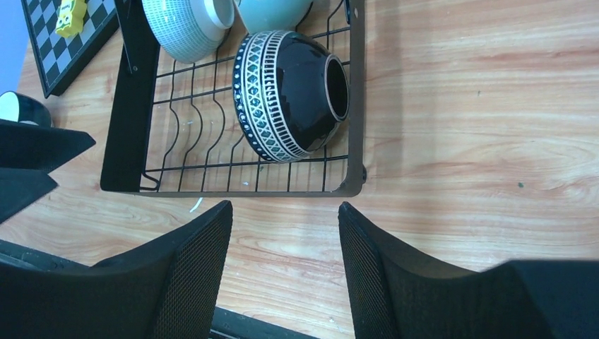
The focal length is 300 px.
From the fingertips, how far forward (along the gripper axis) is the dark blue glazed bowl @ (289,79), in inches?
4.0 in.
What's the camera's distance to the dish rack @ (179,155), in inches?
15.5 in.
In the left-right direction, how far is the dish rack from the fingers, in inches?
Left: 5.8 in.
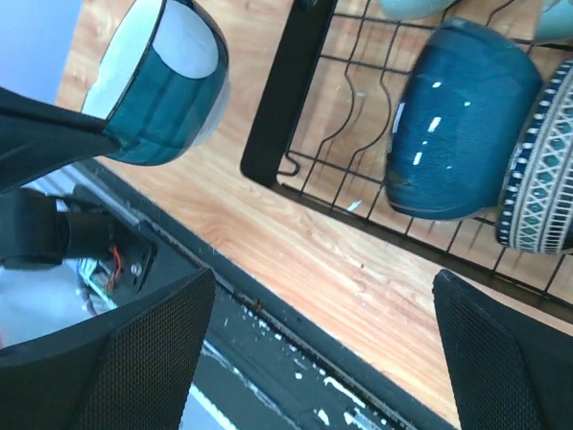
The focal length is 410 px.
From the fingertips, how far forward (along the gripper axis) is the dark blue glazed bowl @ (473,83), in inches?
4.0 in.
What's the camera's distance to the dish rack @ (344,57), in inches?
15.1 in.
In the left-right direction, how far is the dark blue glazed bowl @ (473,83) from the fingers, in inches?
Right: 2.8 in.
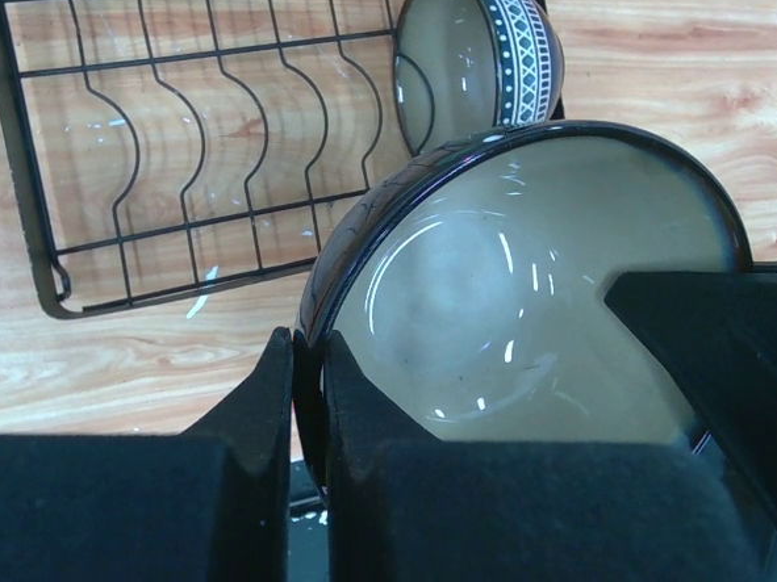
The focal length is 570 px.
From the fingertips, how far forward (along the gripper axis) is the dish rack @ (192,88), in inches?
8.2 in.
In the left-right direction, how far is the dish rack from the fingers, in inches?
Left: 2.8 in.
